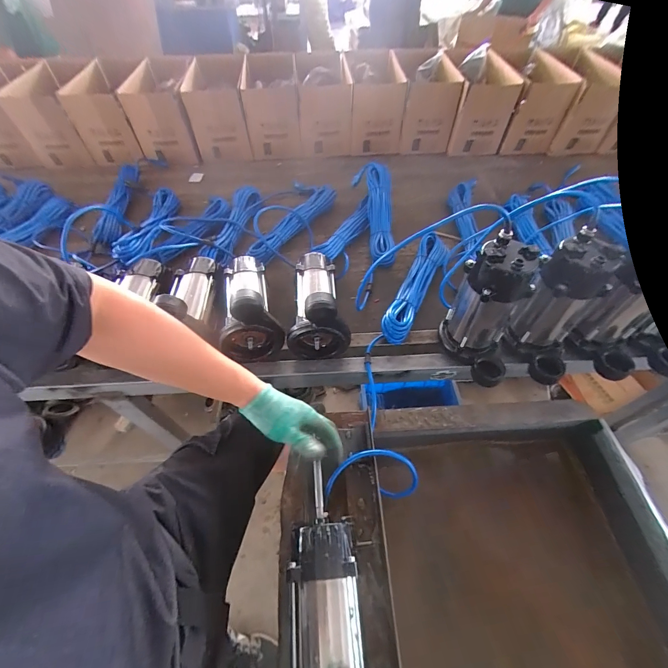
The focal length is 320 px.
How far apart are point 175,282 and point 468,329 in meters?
0.61

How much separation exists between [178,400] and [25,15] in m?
1.56

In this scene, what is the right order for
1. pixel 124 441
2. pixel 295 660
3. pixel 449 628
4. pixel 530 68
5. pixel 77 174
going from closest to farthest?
pixel 295 660 → pixel 449 628 → pixel 77 174 → pixel 530 68 → pixel 124 441

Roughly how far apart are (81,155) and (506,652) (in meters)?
1.62

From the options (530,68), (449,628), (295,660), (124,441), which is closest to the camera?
(295,660)

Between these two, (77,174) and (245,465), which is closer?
(245,465)

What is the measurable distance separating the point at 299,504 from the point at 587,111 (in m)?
1.39

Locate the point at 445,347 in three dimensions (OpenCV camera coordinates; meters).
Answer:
(0.234, 0.028, 0.674)

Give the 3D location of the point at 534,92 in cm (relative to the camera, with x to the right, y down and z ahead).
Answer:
(61.8, -74.3, 98.6)

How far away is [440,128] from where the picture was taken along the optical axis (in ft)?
3.54

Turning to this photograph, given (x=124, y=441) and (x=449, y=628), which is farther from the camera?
(x=124, y=441)

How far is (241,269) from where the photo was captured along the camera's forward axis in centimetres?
70.3

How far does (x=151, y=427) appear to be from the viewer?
31.17 inches

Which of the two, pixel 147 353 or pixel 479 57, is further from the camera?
pixel 479 57

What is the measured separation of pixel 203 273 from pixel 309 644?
24.93 inches

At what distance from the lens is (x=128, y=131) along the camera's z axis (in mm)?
964

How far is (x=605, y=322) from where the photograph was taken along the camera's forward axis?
0.59 metres

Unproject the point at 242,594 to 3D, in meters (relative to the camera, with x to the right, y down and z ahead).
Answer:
(-0.300, 0.850, 1.046)

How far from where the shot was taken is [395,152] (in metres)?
1.13

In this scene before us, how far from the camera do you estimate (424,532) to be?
72.3cm

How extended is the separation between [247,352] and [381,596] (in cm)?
45.3

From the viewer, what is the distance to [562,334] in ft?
2.02

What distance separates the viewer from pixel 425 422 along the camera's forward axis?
1.951 feet
